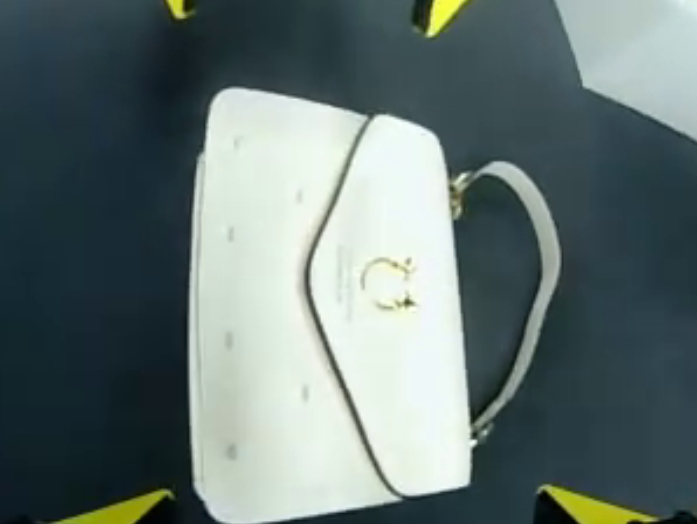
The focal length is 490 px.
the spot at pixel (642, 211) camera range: 39 cm
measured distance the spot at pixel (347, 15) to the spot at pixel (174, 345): 27 cm
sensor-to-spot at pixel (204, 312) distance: 20 cm
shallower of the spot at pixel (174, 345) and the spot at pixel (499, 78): The spot at pixel (174, 345)
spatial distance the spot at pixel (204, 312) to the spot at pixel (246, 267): 3 cm
